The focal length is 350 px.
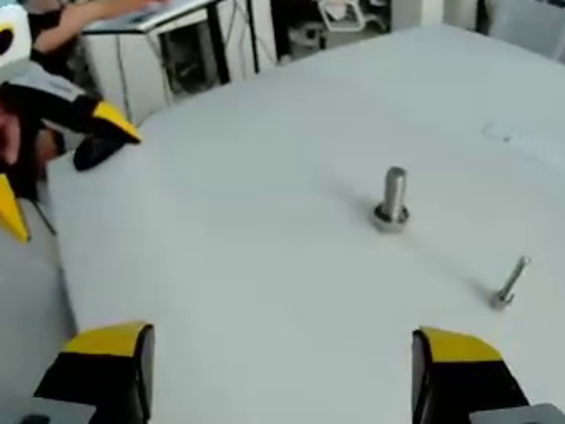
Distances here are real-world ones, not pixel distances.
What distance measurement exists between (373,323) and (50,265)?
1.126 feet

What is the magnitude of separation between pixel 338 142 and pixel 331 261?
204mm

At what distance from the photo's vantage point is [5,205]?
0.172 m

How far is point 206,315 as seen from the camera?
0.937 feet

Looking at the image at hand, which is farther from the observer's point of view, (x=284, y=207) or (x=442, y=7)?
(x=442, y=7)

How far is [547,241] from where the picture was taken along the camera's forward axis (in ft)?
0.970

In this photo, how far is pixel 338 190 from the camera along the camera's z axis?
0.392 m

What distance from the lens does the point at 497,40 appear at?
2.715ft

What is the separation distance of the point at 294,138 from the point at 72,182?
1.092 feet

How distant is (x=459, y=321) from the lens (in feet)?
0.835

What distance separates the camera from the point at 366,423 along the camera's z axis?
0.678 ft

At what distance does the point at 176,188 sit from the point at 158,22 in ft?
1.170

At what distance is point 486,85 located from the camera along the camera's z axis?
580mm

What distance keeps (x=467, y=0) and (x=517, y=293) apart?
345.8cm

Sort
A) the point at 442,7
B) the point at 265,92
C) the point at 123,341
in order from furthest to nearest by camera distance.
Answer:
1. the point at 442,7
2. the point at 265,92
3. the point at 123,341

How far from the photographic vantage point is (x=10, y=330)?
0.270m

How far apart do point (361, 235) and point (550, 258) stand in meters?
0.205

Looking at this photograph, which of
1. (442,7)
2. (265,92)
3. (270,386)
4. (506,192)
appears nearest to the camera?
(270,386)

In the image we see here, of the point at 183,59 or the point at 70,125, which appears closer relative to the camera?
the point at 70,125

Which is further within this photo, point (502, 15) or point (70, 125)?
point (502, 15)

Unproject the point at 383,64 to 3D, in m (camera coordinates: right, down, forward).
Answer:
(0.218, -0.312, 0.687)

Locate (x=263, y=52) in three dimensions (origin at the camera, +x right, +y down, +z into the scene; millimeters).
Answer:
(-114, -993, 2047)

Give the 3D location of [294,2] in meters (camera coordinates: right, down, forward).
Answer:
(0.097, -1.410, 2.093)
